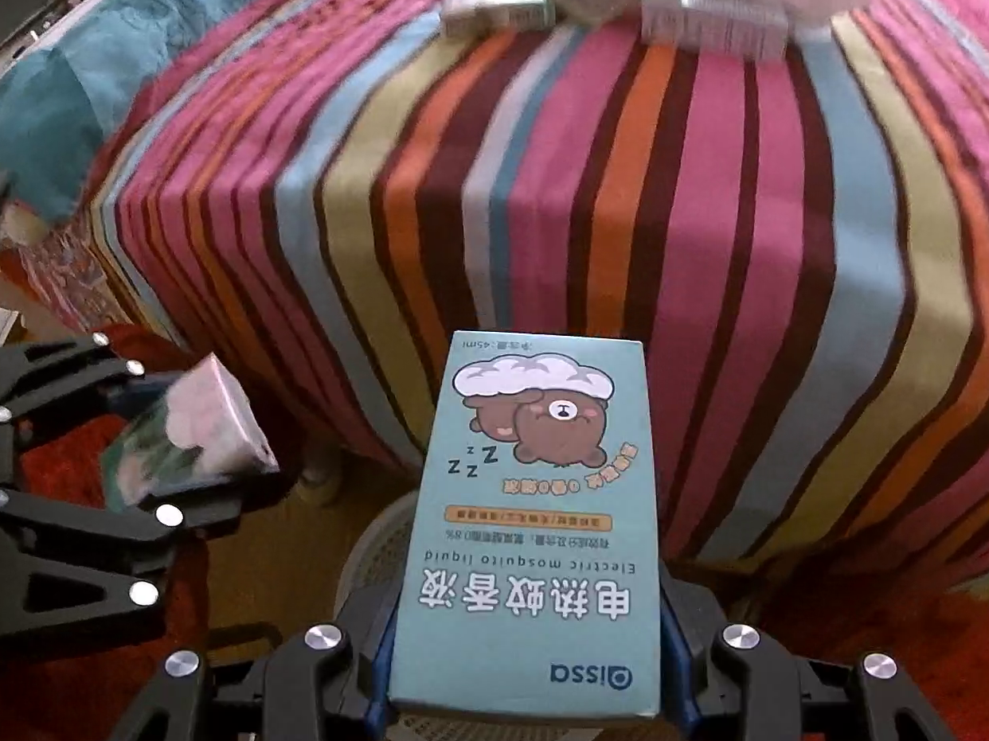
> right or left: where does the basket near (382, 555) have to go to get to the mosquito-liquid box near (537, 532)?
right
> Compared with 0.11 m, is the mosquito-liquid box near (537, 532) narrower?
yes
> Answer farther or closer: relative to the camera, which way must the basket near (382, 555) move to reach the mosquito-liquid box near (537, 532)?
closer
